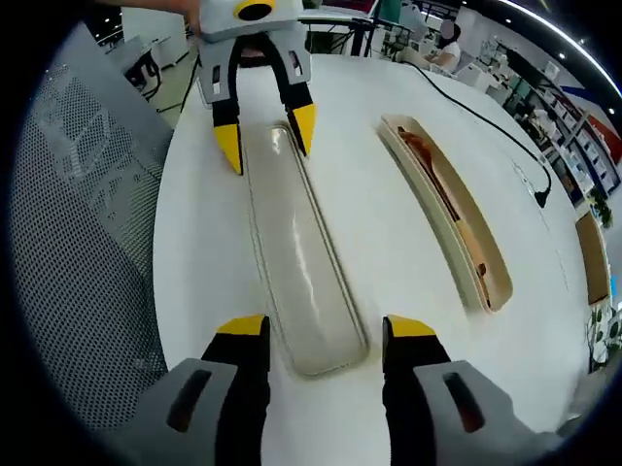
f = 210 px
### In the camera image, the long translucent lid at column 296, row 262 is absent from which side of the brown wooden spoon at column 420, row 150: left or right? Answer in JSON.
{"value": "right"}

### Poking the brown wooden spoon at column 420, row 150 so it drifts toward the long translucent lid at column 296, row 262: right or left side, as the camera sees it? Answer in JSON.
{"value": "right"}

### Cutting away the image from the top down, is the brown wooden spoon at column 420, row 150 gone before the long translucent lid at column 296, row 262? Answer in JSON.
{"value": "yes"}

### A graduated filter darkens the photo progressively toward its bottom edge. Which of the brown wooden spoon at column 420, row 150 or the long translucent lid at column 296, row 262 gets darkened more? Answer in JSON.
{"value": "the long translucent lid"}

